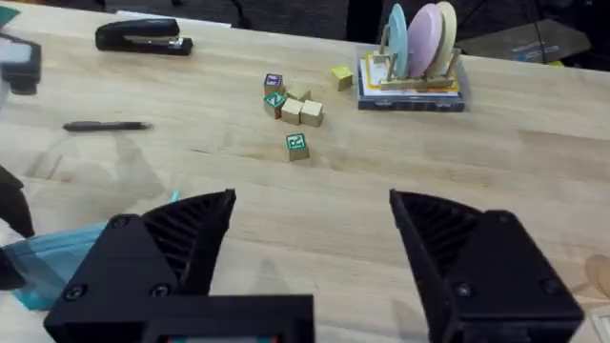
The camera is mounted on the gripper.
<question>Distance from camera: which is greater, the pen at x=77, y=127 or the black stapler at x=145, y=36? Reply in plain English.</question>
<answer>When the pen at x=77, y=127 and the black stapler at x=145, y=36 are compared by camera distance, the farther is the black stapler.</answer>
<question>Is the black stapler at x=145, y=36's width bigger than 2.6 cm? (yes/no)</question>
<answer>yes</answer>
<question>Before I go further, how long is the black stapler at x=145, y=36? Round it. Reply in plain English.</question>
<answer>Physically, the black stapler at x=145, y=36 is about 16 cm in length.</answer>
